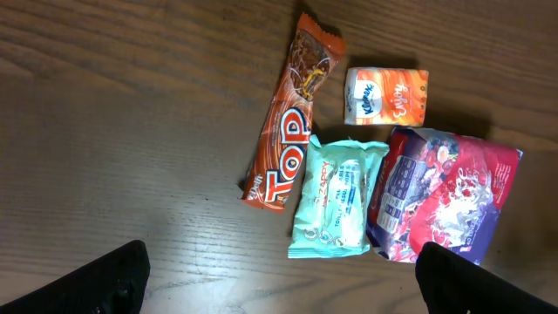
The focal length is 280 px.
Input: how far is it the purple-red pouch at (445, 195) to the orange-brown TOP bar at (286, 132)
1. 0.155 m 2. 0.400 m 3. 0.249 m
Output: 1
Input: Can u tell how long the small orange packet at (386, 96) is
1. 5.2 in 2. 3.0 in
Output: 2
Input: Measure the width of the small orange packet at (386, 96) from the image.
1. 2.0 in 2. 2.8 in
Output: 1
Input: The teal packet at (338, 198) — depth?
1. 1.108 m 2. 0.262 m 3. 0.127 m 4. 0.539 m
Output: 2
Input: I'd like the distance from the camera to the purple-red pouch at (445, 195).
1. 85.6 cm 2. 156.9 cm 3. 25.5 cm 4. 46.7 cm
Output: 3
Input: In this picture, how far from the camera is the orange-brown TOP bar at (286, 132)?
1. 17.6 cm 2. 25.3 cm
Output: 2
